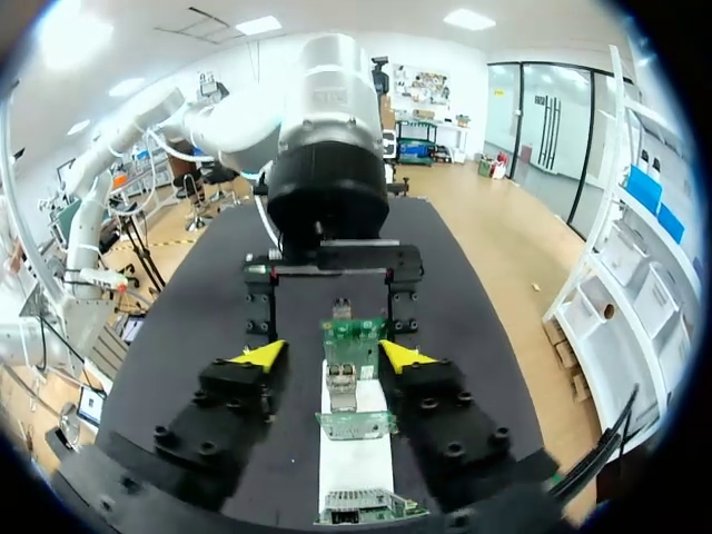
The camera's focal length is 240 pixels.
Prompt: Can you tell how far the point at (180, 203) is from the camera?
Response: 299.0cm

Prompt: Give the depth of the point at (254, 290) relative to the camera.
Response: 16.9cm

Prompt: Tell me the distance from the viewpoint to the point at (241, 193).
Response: 268.1cm

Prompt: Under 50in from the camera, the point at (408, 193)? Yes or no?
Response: no

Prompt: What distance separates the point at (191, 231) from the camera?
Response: 221.2cm

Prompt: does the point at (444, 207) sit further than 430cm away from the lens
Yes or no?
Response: no

